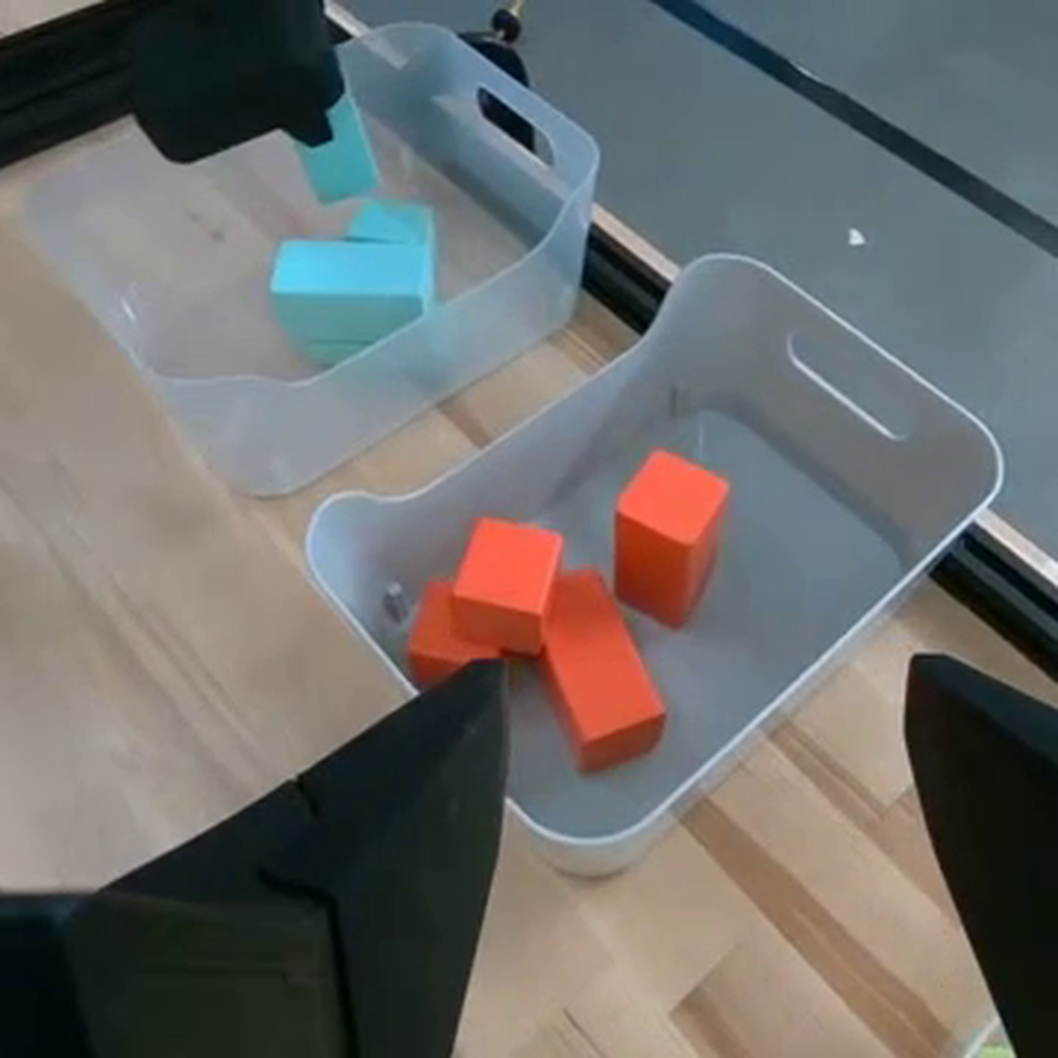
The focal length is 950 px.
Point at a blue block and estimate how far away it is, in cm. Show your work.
Pixel: (354, 289)
Opposite edges: (271, 293), (430, 293)
Apparent span = 430 - 271 = 159 px
Real span: about 6.4 cm
Depth = focal length * real span / apparent span = 950 * 6.4 / 159 = 38.2 cm
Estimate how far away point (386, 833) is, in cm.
6.7
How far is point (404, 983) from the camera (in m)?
0.07
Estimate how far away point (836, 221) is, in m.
1.85
